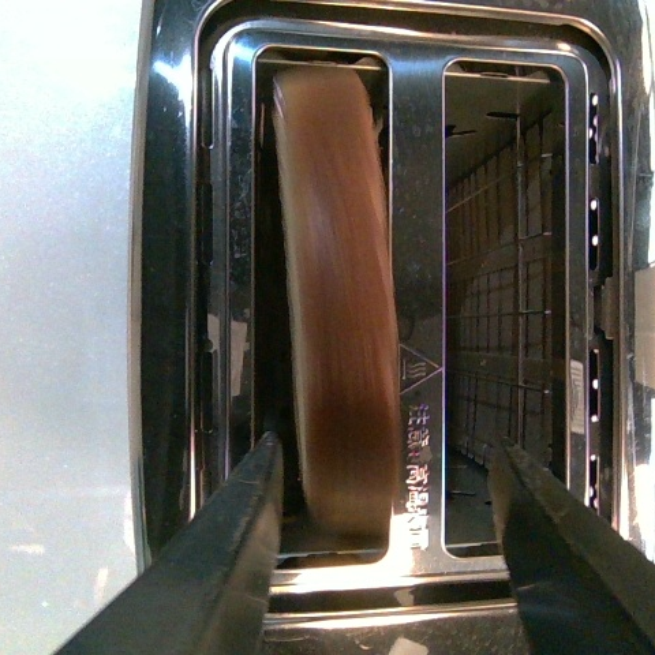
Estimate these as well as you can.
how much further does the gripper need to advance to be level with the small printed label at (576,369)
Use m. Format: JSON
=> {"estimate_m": 0.065}
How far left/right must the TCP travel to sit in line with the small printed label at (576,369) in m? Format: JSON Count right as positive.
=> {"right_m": 0.064}
